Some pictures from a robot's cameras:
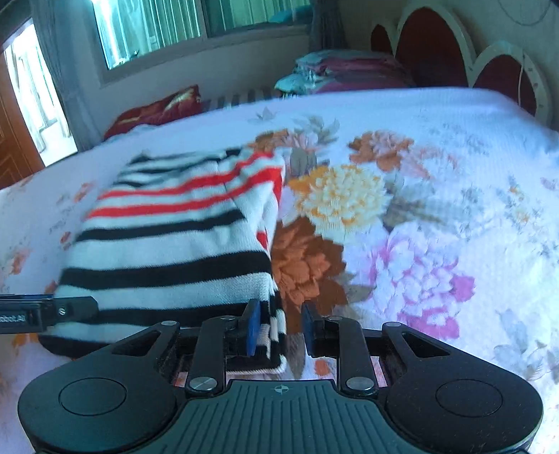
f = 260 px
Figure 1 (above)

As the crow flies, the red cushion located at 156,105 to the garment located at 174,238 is 174.9 centimetres.
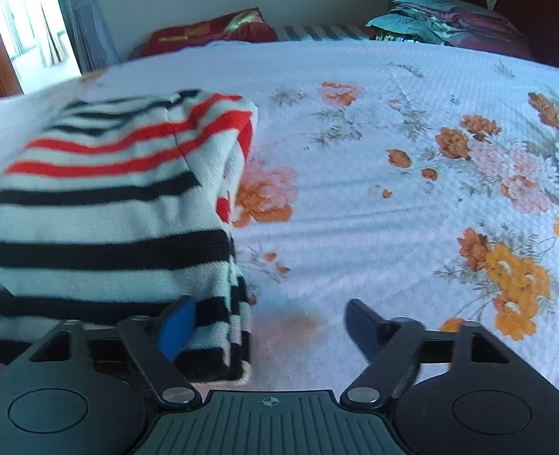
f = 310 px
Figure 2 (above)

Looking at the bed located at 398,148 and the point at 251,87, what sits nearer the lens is the bed located at 398,148.
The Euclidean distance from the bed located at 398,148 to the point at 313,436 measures 26.0 centimetres.
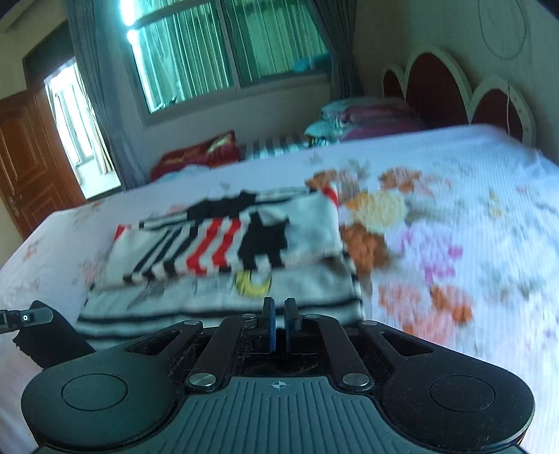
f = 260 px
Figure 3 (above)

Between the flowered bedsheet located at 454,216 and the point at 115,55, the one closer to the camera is the flowered bedsheet located at 454,216.
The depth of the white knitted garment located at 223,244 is 42.0 centimetres.
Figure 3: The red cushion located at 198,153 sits 175.0 centimetres from the camera.
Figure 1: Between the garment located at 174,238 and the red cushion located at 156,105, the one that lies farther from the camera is the red cushion.
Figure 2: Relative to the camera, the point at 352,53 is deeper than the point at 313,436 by 37.8 centimetres.
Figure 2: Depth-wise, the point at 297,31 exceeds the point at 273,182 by 124.5 centimetres.
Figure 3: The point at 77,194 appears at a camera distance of 224.3 centimetres.
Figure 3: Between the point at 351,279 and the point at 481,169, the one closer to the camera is the point at 351,279.
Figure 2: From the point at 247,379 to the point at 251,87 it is 32.5 centimetres.
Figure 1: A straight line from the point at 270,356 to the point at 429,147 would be 36.0 centimetres long.
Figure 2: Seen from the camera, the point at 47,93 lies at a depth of 42.9 centimetres.
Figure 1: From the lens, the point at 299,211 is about 27.9 centimetres away.
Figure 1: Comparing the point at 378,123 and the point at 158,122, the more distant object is the point at 158,122.
